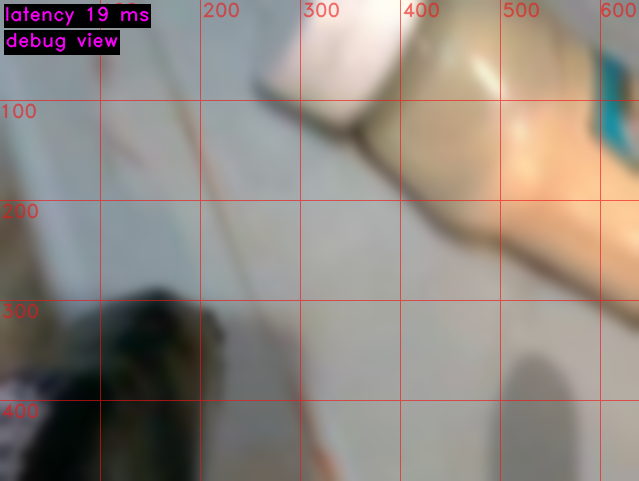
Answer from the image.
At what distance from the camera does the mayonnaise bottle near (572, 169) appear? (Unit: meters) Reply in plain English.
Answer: Looks like 0.182 meters.
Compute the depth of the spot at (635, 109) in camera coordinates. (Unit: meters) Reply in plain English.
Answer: 0.192 meters from the camera.
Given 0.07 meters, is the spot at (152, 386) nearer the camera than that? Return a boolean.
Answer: false
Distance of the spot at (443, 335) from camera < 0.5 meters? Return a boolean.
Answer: true
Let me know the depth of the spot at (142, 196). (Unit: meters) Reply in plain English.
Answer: The spot at (142, 196) sits about 0.174 meters away.
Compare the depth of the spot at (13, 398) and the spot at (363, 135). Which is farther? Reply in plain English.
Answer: The spot at (363, 135) is further.
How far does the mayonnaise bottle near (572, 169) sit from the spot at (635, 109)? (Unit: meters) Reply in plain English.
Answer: I get 0.023 meters.
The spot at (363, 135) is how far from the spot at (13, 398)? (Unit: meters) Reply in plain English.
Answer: Best guess: 0.132 meters.
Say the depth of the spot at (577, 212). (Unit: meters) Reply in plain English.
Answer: Looks like 0.183 meters.
